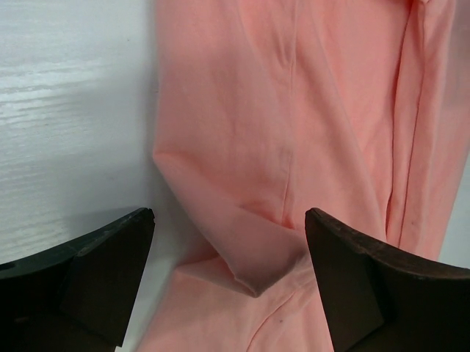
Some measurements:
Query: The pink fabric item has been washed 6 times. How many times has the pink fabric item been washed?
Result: The pink fabric item has been washed 6 times.
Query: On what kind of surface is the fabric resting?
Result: The fabric is resting on a pale grey or whitish surface with faint streaks.
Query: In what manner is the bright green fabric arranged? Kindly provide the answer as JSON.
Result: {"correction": "The fabric is salmon pink, not bright green.", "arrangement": "crumpled, with several folds"}
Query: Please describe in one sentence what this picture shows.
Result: The picture shows a crumpled, folded piece of salmon-pink fabric lying on a pale surface, with two dark gripper fingers in the lower part of the view.
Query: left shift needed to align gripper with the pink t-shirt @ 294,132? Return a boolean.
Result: false
